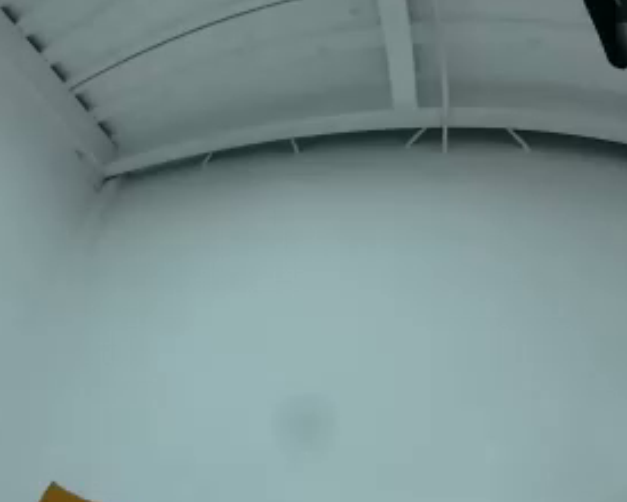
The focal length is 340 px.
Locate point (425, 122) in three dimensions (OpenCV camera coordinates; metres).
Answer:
(0.513, -0.599, 1.656)

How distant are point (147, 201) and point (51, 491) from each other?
1.703m

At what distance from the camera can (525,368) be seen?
3.311 ft

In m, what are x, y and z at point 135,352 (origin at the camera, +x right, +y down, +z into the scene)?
(-0.759, 0.406, 1.300)

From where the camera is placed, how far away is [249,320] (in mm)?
1301

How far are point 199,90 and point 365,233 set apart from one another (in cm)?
122.7

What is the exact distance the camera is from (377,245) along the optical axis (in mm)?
1444

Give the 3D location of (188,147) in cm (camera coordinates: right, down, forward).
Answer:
(-68.8, -62.6, 196.1)

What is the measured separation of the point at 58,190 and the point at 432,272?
82.26 inches

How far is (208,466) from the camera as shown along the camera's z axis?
934 millimetres

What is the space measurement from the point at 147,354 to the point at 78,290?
0.750 meters

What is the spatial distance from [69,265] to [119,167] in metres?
0.737

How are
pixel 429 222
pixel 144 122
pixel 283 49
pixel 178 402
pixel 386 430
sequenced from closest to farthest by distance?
1. pixel 386 430
2. pixel 178 402
3. pixel 429 222
4. pixel 283 49
5. pixel 144 122

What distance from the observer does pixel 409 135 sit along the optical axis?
187.3 centimetres

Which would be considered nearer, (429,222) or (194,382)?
(194,382)

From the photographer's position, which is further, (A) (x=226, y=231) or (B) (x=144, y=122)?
(B) (x=144, y=122)

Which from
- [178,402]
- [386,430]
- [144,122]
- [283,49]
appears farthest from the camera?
[144,122]

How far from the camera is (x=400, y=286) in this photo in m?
1.294

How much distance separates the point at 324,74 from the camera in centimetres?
174.8

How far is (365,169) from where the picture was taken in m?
1.765

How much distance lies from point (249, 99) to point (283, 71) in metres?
0.250

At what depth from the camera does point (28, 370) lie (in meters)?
1.344

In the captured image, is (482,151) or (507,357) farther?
(482,151)
